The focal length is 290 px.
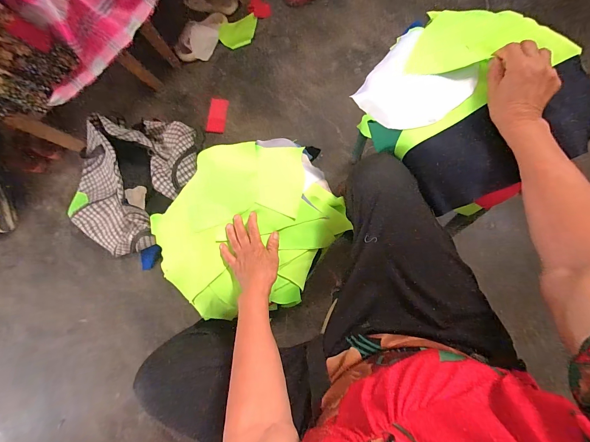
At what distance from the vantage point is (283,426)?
0.356 meters

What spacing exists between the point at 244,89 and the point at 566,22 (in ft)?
3.715

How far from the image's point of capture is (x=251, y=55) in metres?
1.060

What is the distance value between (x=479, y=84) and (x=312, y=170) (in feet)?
1.100

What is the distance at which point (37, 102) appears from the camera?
80.4 cm

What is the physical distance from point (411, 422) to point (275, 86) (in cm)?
102.8

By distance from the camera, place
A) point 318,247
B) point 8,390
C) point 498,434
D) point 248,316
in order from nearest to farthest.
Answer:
point 498,434 → point 248,316 → point 318,247 → point 8,390

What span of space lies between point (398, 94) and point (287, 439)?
1.661ft

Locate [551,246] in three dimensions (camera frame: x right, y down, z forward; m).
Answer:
(0.309, 0.030, 0.334)

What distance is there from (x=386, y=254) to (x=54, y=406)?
3.827ft

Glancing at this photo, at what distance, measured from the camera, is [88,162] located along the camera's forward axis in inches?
40.86

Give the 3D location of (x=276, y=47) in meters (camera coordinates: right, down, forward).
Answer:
(-0.064, -0.631, 1.040)

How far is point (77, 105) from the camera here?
36.45 inches

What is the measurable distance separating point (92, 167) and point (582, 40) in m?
1.734

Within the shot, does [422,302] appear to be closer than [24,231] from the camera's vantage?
Yes

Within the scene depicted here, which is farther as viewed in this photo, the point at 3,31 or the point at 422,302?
the point at 3,31

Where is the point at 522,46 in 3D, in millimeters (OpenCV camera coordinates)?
(321, -245, 386)

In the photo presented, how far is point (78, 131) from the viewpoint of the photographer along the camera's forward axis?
980mm

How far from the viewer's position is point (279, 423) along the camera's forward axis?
1.175 feet

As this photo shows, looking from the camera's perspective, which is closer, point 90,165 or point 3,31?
point 3,31

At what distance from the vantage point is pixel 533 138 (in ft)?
1.188

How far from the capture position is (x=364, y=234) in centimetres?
45.7

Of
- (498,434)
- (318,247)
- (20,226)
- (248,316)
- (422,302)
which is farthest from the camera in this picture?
(20,226)
